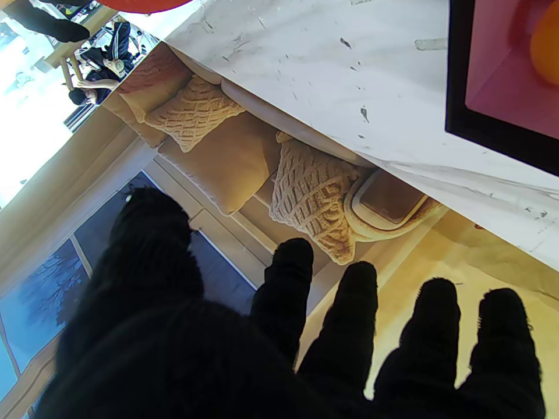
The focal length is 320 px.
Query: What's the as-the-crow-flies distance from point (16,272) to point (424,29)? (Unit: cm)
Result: Close to 99.2 centimetres.
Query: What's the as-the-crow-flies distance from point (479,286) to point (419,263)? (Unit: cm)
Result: Close to 8.4 centimetres.
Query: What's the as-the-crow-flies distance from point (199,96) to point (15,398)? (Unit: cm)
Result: Close to 73.9 centimetres.
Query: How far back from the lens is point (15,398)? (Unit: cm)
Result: Its depth is about 63.9 centimetres.
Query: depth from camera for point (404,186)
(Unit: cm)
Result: It's 51.4 centimetres away.
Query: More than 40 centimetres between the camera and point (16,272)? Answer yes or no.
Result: Yes.
